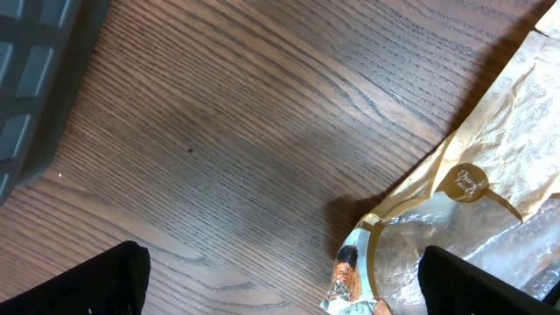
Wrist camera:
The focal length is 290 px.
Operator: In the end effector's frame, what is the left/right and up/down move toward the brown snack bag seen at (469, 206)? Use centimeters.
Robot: 10.8 centimetres right / 2.3 centimetres down.
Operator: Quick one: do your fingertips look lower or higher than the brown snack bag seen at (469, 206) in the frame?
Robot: Lower.
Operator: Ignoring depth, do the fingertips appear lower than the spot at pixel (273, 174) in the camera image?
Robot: Yes.
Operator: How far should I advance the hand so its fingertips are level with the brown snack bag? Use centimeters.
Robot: Around 6.2 centimetres.
